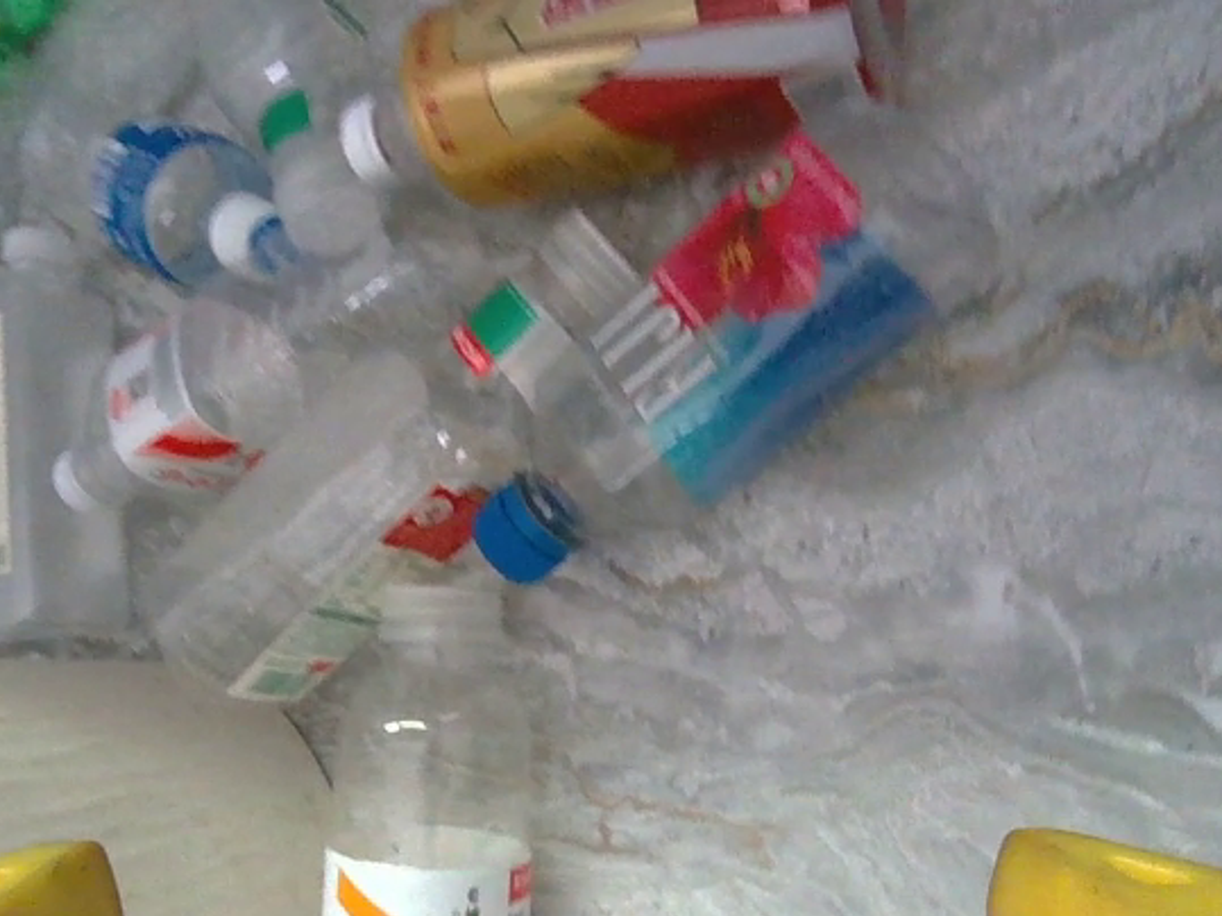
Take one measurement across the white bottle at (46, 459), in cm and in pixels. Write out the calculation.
Actual size: about 20.6 cm
Edge pixels: (43, 231), (50, 635)
Size in pixels = sqrt((50 - 43)^2 + (635 - 231)^2) = 404 px
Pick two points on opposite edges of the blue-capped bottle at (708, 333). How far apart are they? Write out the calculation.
Actual size: about 13.1 cm
Edge pixels: (529, 406), (989, 220)
Size in pixels = sqrt((989 - 529)^2 + (406 - 220)^2) = 496 px
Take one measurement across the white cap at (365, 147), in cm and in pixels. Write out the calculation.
Actual size: about 2.8 cm
Edge pixels: (353, 103), (375, 184)
Size in pixels = sqrt((375 - 353)^2 + (184 - 103)^2) = 84 px
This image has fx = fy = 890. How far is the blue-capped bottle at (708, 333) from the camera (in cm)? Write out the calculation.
Distance from the camera = focal length * actual size / size in pixels = 890 * 13.1 / 496 = 23.5 cm
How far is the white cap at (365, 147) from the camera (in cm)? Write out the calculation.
Distance from the camera = focal length * actual size / size in pixels = 890 * 2.8 / 84 = 29.7 cm
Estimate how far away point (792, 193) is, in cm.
21.5
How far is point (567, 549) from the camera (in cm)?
27.3
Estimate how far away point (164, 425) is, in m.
0.337
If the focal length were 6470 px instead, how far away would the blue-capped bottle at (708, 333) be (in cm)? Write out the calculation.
Distance from the camera = focal length * actual size / size in pixels = 6470 * 13.1 / 496 = 170.9 cm
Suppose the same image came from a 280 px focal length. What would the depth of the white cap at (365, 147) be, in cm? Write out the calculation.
Distance from the camera = focal length * actual size / size in pixels = 280 * 2.8 / 84 = 9.3 cm
